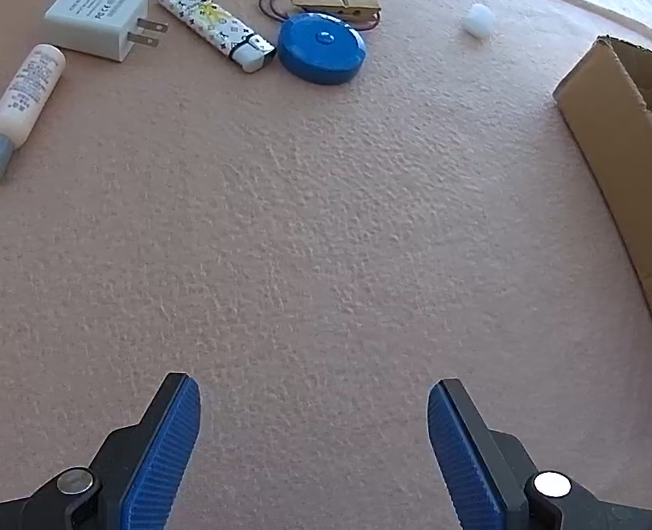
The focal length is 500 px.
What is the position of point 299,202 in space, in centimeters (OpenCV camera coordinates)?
(-1.2, -2.8, 22.1)

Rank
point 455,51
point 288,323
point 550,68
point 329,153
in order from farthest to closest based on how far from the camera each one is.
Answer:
point 550,68 → point 455,51 → point 329,153 → point 288,323

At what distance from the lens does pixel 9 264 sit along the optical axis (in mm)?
170

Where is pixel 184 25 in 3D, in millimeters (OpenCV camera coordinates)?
(-80, -135, 249)

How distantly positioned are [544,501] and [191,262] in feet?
0.523

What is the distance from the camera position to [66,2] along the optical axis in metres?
0.205

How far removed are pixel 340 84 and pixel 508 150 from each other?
0.356 feet

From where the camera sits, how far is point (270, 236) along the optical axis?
0.210m

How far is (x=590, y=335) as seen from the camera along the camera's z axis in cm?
24.1

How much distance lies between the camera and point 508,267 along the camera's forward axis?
0.243 m

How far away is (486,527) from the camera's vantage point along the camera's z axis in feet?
0.239

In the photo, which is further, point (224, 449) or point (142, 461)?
point (224, 449)

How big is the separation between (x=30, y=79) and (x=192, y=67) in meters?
0.086

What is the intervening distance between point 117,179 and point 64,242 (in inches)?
1.46

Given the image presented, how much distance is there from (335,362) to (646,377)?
0.636ft

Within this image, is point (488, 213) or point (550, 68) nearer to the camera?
point (488, 213)

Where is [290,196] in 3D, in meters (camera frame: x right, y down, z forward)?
(-0.016, -0.031, 0.221)

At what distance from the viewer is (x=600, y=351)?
24.0cm

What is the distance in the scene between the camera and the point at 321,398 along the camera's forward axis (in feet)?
0.616

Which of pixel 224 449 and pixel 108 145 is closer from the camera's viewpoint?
pixel 224 449

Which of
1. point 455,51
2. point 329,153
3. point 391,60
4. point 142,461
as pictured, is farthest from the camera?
point 455,51

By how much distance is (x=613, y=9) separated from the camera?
0.480m

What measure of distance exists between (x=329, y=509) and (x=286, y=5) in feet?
0.912
